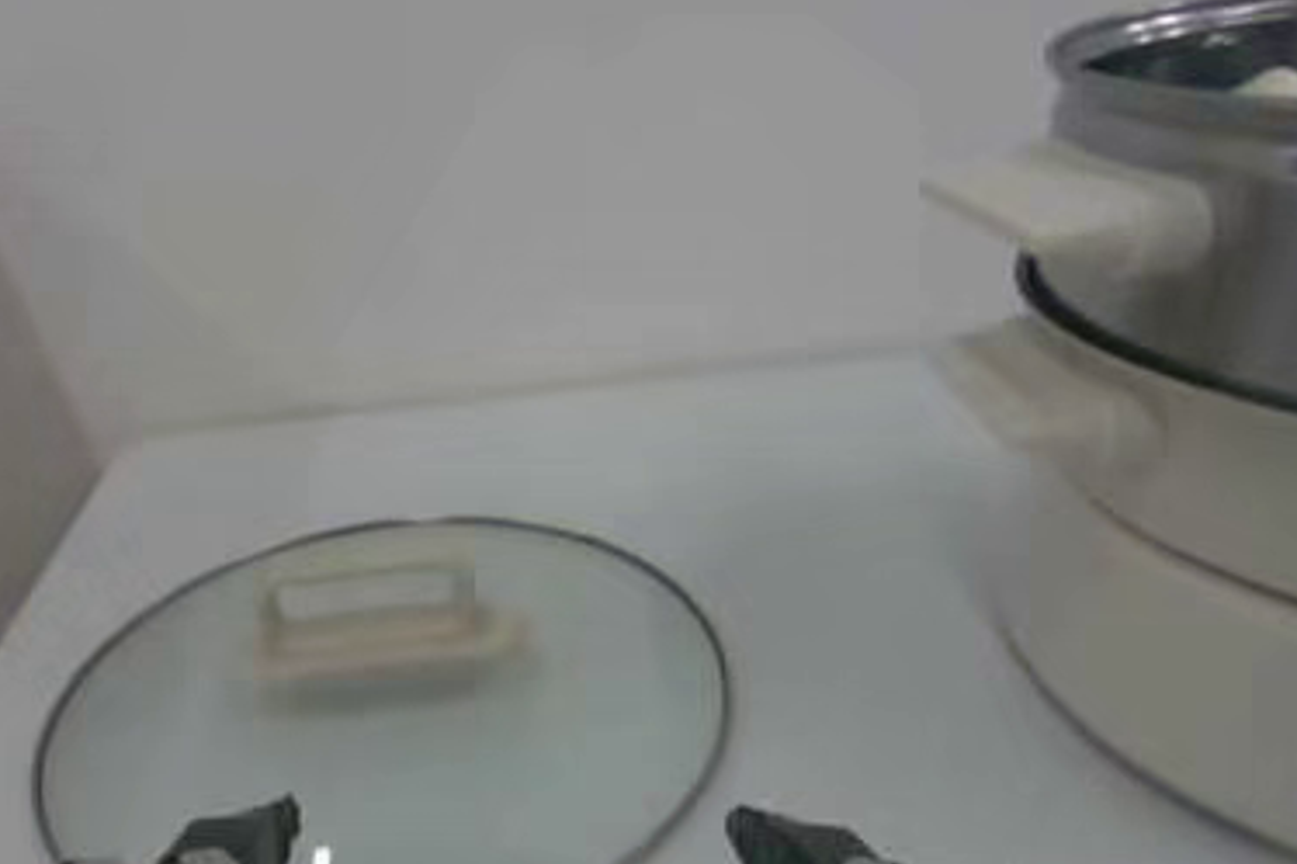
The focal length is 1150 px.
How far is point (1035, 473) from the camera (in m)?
0.422
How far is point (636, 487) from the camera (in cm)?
60.6
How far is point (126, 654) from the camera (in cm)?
52.8
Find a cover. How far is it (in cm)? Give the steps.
Position in the image: (379, 702)
Opposite edges: (43, 723), (729, 723)
Size in pixels = 729 - 43 = 686 px
Actual size ≈ 28.8 cm
Depth = focal length · actual size / size in pixels = 1150 · 28.8 / 686 = 48.3 cm
